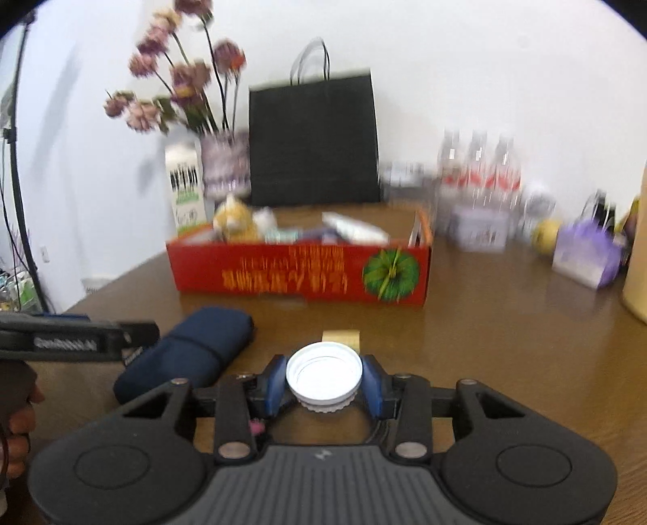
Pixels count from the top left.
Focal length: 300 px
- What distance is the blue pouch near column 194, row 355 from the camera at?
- 20.6 centimetres
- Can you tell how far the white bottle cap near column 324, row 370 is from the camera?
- 12.9 centimetres
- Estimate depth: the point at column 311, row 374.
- 12.7 centimetres
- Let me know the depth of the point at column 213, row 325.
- 24.9 centimetres
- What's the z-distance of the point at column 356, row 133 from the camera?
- 47.7 centimetres
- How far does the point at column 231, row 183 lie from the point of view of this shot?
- 56.6 centimetres
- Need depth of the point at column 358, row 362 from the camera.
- 13.1 centimetres
